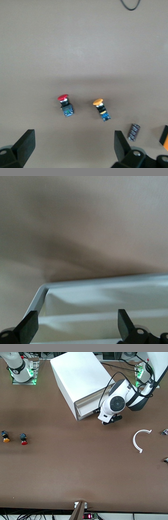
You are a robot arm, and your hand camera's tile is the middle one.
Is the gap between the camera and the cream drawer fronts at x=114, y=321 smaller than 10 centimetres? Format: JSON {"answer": false}
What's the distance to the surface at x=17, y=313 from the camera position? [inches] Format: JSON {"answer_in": 14.6}
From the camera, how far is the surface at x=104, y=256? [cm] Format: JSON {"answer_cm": 25.0}
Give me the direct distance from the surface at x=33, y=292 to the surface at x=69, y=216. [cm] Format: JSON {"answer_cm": 20.2}
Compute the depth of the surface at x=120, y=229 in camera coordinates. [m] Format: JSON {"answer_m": 0.221}
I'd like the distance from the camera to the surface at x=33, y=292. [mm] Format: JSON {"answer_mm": 320}
